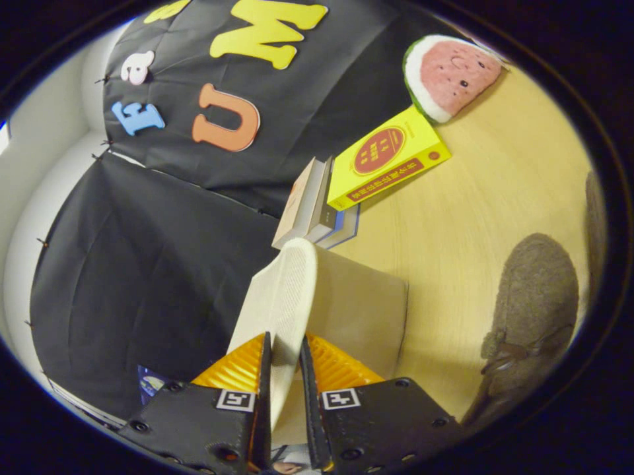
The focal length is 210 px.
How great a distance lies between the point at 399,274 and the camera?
298 mm

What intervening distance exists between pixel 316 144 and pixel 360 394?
2.634ft

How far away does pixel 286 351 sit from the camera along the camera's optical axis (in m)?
0.120

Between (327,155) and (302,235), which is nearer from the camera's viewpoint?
(302,235)

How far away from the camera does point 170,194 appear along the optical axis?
90.0 centimetres

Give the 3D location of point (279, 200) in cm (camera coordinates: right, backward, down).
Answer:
(-17.6, -99.9, -20.3)

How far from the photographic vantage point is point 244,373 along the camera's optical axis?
0.256ft

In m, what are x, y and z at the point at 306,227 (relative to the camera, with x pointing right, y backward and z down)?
(-0.024, -0.484, -0.025)

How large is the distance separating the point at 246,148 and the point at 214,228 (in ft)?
1.532

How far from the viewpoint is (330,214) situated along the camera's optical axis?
0.484 metres

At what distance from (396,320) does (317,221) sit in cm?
30.8

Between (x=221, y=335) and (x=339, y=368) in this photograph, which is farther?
(x=221, y=335)

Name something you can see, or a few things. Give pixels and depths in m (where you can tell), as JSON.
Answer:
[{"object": "watermelon plush", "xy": [448, 74]}, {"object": "yellow book", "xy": [387, 157], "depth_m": 0.355}, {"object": "cream storage box lid", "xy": [279, 293]}, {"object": "brown fuzzy shoe", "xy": [532, 309]}, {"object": "wooden table", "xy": [476, 204]}]

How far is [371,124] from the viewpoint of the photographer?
23.56 inches

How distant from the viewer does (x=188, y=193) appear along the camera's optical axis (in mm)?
929

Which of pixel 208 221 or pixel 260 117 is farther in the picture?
pixel 208 221

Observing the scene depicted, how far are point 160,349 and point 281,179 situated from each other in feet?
3.861

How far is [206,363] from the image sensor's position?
0.819m
